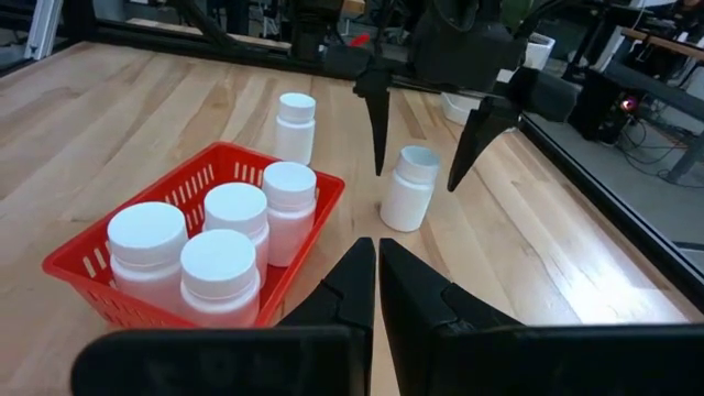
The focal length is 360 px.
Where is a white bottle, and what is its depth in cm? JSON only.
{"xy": [407, 199], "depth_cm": 31.2}
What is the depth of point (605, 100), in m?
2.910
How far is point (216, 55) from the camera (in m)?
0.610
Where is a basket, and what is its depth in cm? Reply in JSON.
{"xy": [226, 163], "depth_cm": 29.2}
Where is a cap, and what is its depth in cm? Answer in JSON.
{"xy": [147, 235], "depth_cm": 18.0}
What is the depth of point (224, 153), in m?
0.289
